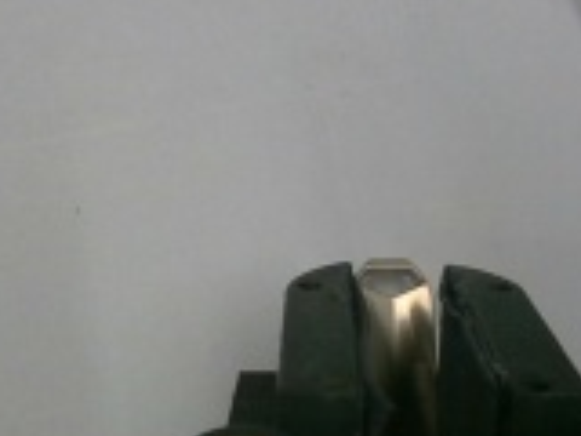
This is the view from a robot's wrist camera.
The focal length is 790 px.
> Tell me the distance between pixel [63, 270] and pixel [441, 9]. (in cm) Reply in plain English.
The real-world distance between pixel [63, 270] and pixel [441, 9] is approximately 7.7 cm.
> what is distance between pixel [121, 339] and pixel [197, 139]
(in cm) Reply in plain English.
In the real scene, pixel [121, 339] and pixel [197, 139] are separated by 3.5 cm, point to point.
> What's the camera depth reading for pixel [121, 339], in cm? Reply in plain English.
The depth of pixel [121, 339] is 11.6 cm.
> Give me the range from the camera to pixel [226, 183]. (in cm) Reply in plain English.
The photo places pixel [226, 183] at a depth of 12.6 cm.
